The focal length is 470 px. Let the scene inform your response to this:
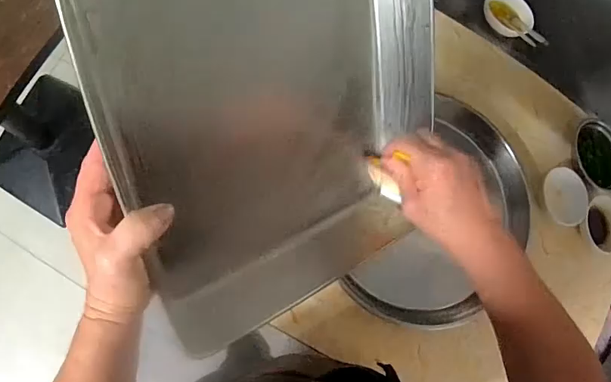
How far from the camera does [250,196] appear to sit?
0.44 meters

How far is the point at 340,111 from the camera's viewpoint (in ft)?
1.57

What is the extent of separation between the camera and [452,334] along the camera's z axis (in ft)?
2.47

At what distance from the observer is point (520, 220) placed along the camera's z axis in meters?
0.78

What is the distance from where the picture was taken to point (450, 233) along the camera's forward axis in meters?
0.37

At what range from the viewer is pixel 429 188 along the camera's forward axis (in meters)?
0.38

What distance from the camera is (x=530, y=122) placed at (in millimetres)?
849

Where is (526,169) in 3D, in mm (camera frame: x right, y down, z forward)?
(409, -52, 790)

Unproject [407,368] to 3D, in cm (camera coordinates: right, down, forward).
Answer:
(18.1, 29.5, 74.0)

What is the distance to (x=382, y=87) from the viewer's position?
476 mm

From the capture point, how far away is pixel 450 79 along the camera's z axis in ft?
2.80
